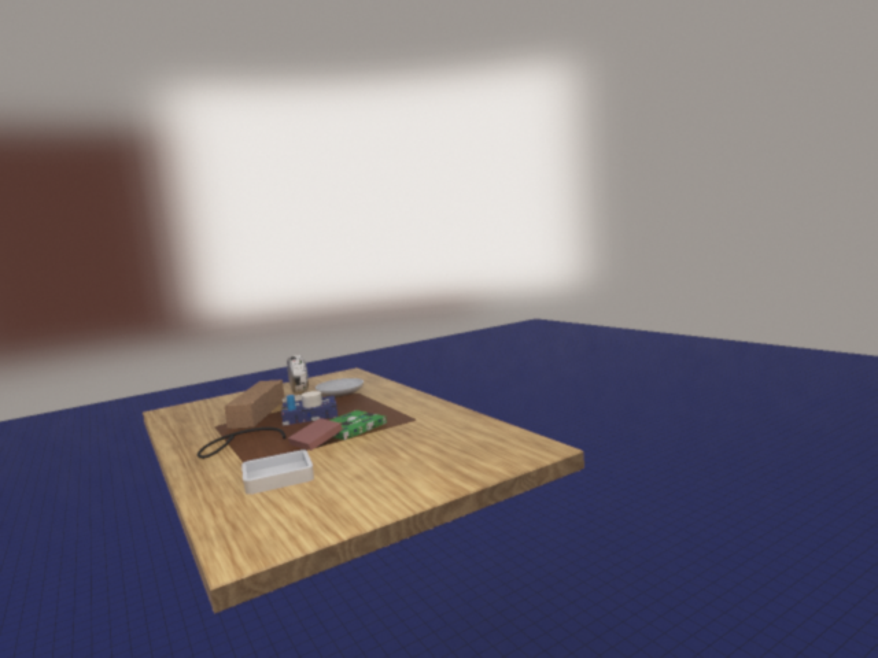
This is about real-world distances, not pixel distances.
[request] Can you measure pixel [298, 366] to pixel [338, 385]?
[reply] 10.4 cm
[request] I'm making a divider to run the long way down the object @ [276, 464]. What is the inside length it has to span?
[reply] 8.5 cm
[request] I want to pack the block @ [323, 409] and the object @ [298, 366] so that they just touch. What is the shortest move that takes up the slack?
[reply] 13.6 cm
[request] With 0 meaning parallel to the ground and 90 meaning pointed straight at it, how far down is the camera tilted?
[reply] 9 deg
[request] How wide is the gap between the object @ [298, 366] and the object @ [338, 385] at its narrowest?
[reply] 2.4 cm
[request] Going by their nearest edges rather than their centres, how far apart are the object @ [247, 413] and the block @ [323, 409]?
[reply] 3.5 cm
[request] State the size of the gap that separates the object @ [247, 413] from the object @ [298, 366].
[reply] 2.9 cm
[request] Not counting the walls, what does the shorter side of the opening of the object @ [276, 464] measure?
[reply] 6.8 cm
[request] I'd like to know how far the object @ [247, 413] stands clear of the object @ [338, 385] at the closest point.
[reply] 6.9 cm
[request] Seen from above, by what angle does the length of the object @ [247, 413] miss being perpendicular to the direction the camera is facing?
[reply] 87 deg
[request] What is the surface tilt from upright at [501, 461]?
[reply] 90 deg
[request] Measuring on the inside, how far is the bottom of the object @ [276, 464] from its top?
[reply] 1.5 cm
